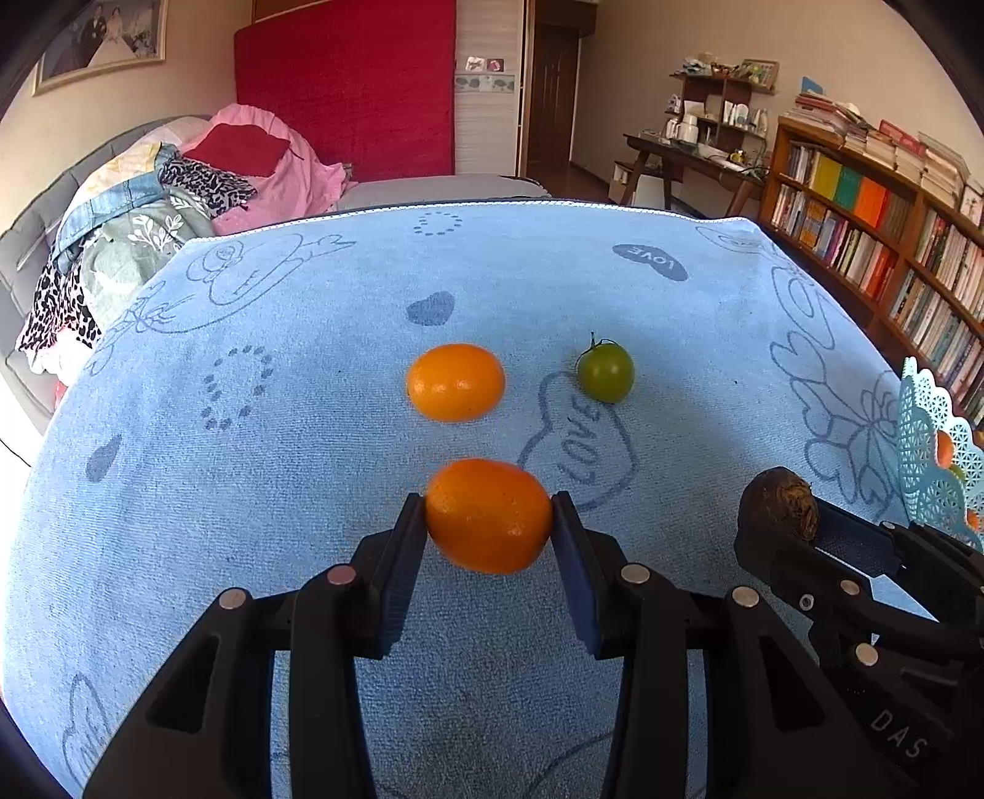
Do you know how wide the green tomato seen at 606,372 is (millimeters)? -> 31
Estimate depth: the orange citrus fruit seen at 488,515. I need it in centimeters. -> 10.6
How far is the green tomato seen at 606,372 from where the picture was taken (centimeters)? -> 17.8
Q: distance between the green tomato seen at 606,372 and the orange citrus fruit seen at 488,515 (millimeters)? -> 104
